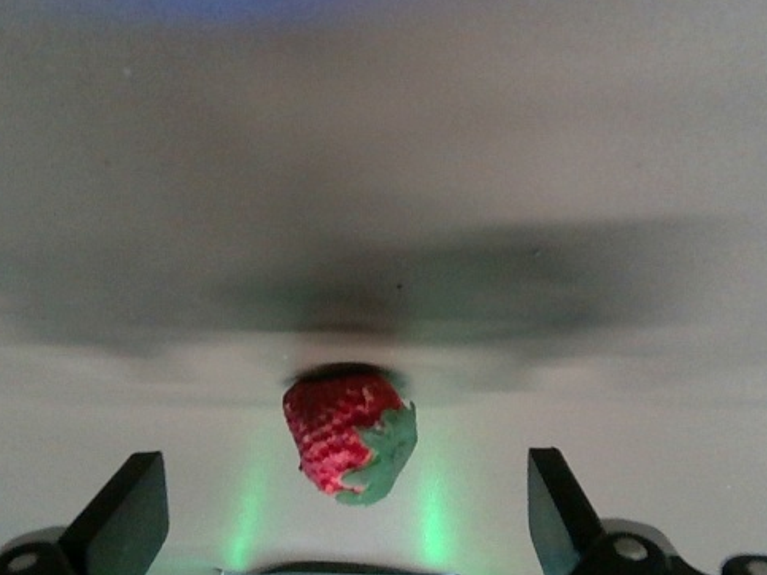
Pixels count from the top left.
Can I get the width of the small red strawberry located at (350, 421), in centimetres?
about 3.1 cm
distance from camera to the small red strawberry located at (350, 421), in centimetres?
about 15.0 cm
